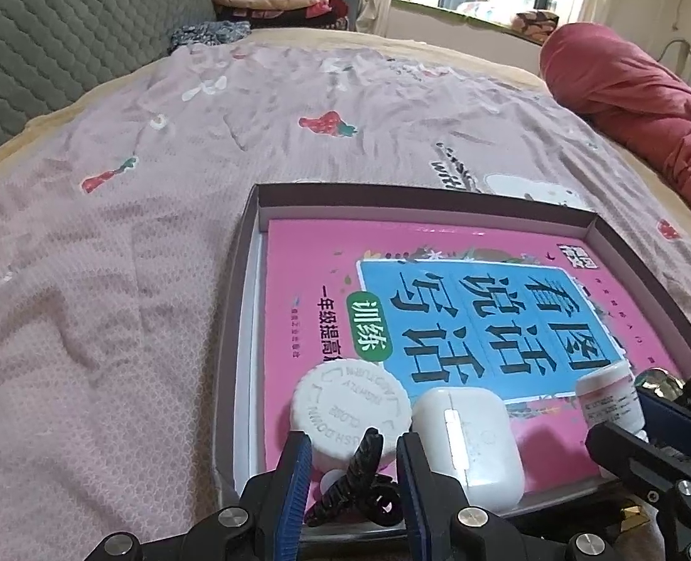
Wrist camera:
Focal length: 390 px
(1) Give the depth of point <322, 501> relative to the camera. Reply in plain English.
Solution: It's about 4.7 inches away.
(2) Give the depth of point <337, 37> relative to the camera. Reply in plain English.
Solution: It's about 48.4 inches away.
(3) Give the depth of point <578, 138> relative to the camera. Reply in plain English.
Solution: It's about 23.9 inches away.
(4) Give the depth of point <275, 430> relative to the camera. Reply in plain English.
Solution: It's about 6.0 inches away.
(5) Give the depth of point <107, 223> relative to the camera. Reply in plain English.
Solution: It's about 9.9 inches away.
(6) Give the depth of point <382, 256> relative to the camera. Reply in plain English.
Solution: It's about 10.1 inches away.
